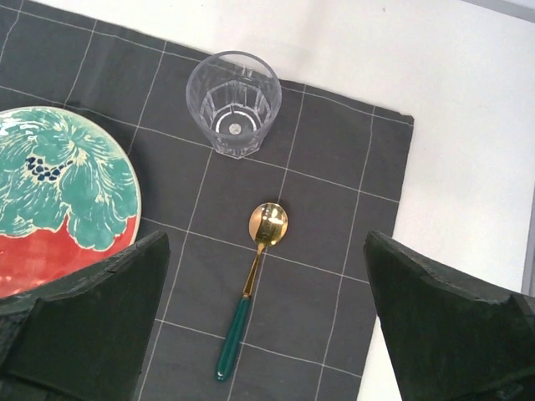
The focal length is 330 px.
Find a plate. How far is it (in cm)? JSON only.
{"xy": [71, 196], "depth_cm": 33.8}
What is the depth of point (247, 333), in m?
0.337
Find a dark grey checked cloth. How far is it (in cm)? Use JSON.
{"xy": [331, 156], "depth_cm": 37.7}
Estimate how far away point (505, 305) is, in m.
0.068
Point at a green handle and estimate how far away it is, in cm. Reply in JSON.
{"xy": [227, 358], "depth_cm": 32.6}
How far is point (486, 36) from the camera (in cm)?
42.9
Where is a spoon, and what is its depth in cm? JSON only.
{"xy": [268, 223], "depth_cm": 34.1}
